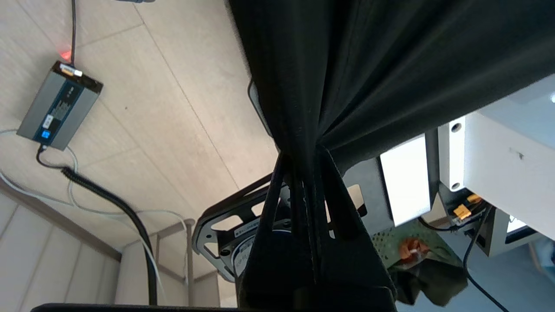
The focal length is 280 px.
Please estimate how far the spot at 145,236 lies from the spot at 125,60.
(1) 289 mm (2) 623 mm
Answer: (2) 623 mm
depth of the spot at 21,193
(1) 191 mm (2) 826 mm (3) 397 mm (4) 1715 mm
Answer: (2) 826 mm
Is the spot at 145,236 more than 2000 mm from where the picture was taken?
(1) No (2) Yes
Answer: (1) No
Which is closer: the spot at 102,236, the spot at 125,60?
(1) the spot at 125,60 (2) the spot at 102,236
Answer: (1) the spot at 125,60
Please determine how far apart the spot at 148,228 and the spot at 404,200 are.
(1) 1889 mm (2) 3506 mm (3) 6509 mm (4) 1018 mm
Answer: (4) 1018 mm
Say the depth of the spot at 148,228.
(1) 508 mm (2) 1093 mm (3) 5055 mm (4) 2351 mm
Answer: (2) 1093 mm
